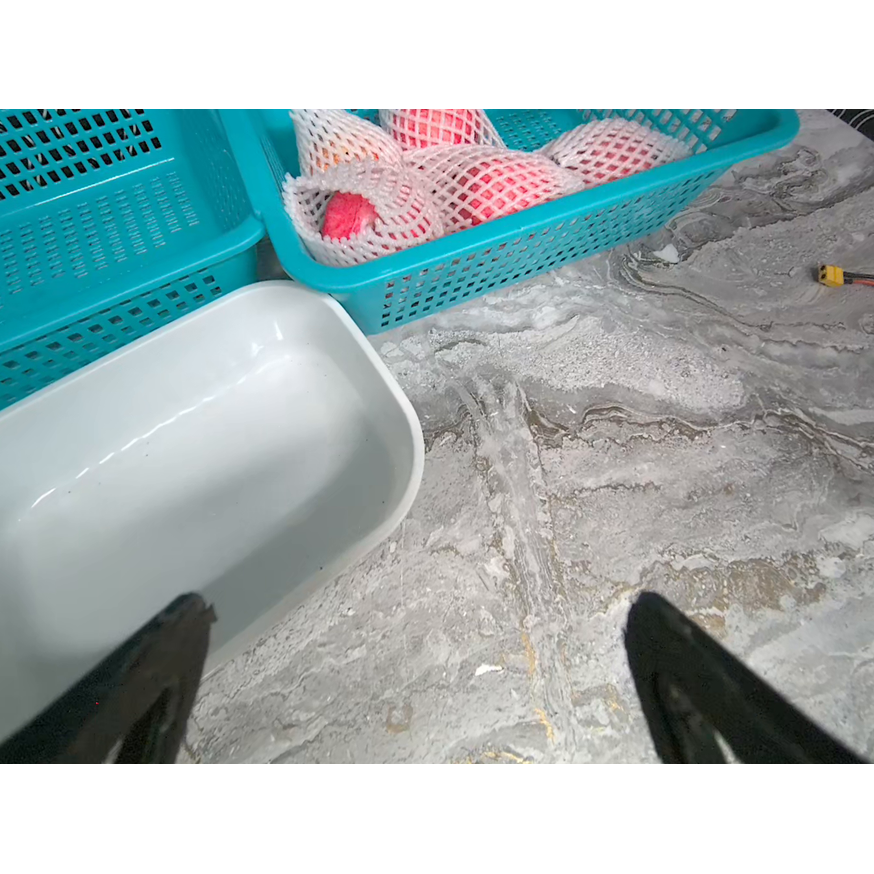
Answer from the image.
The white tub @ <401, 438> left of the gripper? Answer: yes
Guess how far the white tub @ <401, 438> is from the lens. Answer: 233mm
